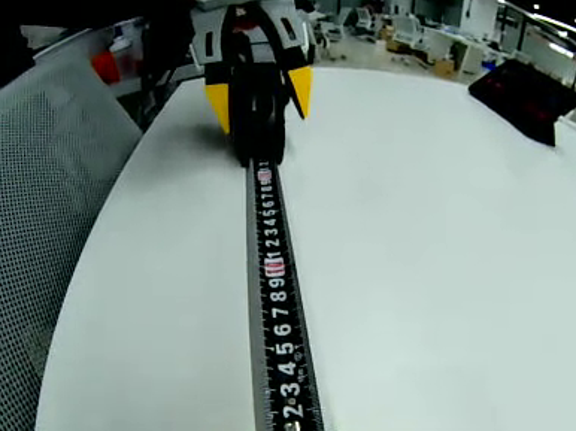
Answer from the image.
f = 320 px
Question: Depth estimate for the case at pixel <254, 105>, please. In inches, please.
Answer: 10.2in.

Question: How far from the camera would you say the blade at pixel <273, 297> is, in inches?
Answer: 6.2in.

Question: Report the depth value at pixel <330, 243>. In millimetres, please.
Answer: 203mm.

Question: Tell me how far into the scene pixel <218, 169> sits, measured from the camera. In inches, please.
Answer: 11.0in.

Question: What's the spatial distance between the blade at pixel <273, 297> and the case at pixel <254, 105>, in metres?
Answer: 0.171m.

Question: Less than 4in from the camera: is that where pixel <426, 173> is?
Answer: No.

